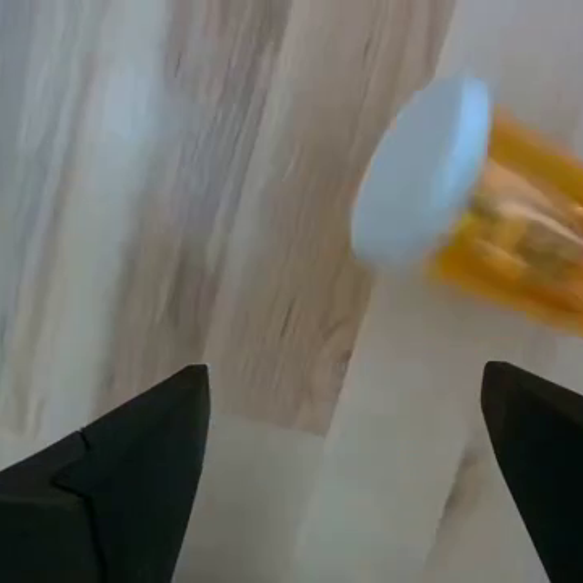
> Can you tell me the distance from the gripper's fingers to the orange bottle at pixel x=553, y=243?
60 mm away.
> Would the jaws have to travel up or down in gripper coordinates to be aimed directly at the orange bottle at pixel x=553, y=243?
It's up.
